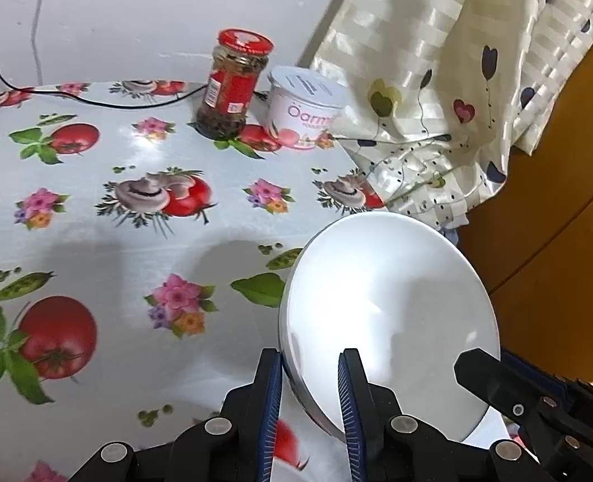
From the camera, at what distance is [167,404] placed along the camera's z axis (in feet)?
0.67

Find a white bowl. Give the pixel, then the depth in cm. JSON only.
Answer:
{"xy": [387, 311], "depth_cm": 17.4}

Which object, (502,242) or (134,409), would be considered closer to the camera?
(134,409)

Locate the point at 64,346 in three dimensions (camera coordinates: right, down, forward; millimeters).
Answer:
(-170, 72, 200)

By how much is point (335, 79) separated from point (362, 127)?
0.348 ft

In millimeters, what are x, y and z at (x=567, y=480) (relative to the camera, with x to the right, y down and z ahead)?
(86, 73, 62)

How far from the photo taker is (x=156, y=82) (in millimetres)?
467

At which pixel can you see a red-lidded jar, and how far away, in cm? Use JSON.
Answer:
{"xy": [234, 84], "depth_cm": 36.4}

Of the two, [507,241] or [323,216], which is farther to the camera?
[507,241]

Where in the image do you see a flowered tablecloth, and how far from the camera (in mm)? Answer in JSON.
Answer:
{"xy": [113, 244], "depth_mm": 271}

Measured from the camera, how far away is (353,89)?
0.59 m

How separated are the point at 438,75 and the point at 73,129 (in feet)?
2.03

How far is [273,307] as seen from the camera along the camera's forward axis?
0.949ft

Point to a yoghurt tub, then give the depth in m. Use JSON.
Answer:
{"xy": [304, 110], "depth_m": 0.416}

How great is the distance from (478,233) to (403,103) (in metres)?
0.59

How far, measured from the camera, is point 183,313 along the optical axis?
0.26 meters

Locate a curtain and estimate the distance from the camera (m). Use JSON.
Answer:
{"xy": [449, 65], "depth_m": 0.563}

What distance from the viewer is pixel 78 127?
0.35 meters

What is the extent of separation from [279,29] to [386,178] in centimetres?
35.4

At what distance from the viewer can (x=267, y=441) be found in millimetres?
75

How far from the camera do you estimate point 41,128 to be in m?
0.33

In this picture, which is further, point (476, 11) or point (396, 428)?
point (476, 11)
